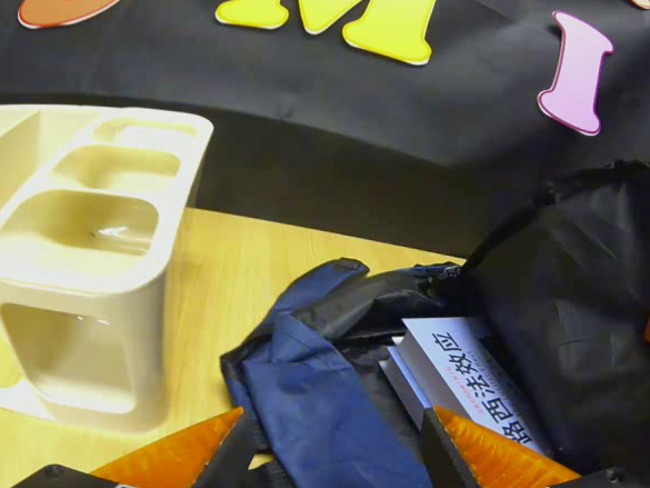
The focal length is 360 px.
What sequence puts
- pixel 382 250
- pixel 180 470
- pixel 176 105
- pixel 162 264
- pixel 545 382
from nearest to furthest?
pixel 180 470 → pixel 162 264 → pixel 545 382 → pixel 176 105 → pixel 382 250

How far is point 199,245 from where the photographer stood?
1.509 feet

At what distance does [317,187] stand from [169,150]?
342 mm

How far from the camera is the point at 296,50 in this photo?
1.562ft

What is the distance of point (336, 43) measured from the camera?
1.577 feet

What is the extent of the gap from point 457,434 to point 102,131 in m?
0.344

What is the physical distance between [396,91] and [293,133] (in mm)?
177

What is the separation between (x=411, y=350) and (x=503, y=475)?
0.654ft

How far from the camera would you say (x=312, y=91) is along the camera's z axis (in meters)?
0.506

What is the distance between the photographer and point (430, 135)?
538 mm

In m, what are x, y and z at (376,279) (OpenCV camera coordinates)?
(0.050, 0.039, 0.345)

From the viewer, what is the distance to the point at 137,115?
27.0 centimetres

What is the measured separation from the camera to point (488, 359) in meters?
0.256

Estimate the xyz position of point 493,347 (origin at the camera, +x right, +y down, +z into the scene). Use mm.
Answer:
(146, 100, 270)

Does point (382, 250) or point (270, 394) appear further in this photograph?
point (382, 250)

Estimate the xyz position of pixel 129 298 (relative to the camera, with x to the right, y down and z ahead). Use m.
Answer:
(-0.090, 0.026, 0.144)

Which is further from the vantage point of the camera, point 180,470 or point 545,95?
point 545,95

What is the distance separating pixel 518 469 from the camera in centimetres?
7.3

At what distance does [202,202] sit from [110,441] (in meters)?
0.438

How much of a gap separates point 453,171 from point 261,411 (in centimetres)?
53.2

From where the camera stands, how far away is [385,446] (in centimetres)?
19.9

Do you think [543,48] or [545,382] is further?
[543,48]

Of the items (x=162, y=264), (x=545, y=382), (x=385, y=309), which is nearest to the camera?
(x=162, y=264)
